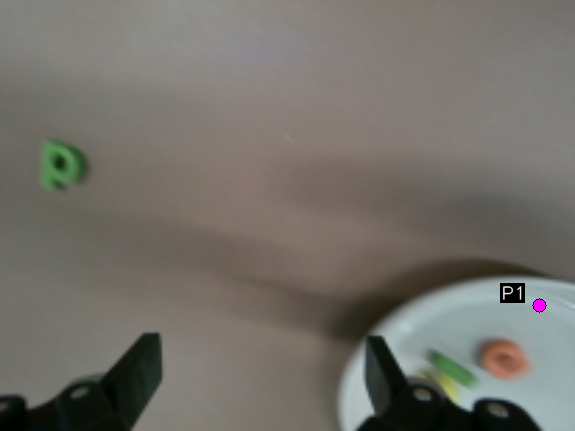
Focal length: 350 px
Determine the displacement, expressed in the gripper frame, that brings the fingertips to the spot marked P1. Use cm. 16.3 centimeters to the right / 0.1 centimeters up / 4.4 centimeters forward
